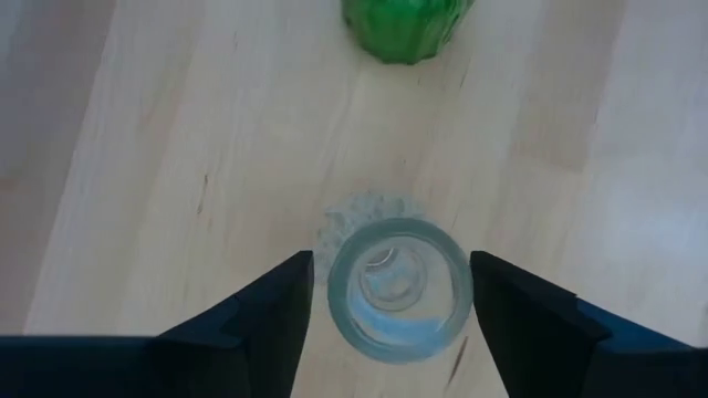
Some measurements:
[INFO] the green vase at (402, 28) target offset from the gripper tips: 1.1 cm right, 7.6 cm up and 9.3 cm forward.
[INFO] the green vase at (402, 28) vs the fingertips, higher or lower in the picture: Higher.
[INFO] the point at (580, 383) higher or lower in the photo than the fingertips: Lower.
